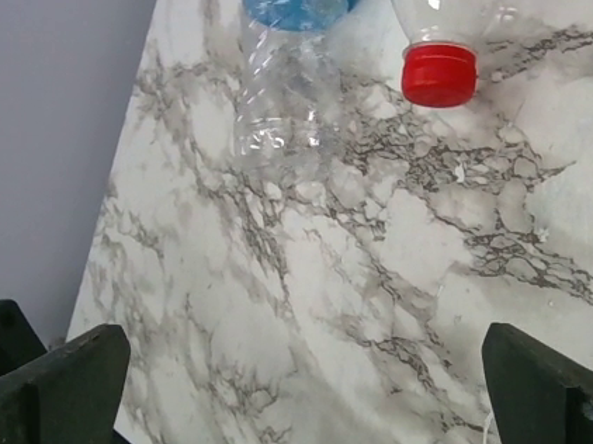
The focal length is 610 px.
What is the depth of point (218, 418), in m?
0.441
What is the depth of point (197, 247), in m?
0.491
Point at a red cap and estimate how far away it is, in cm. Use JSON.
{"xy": [437, 62], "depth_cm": 25.3}
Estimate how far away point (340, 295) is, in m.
0.350
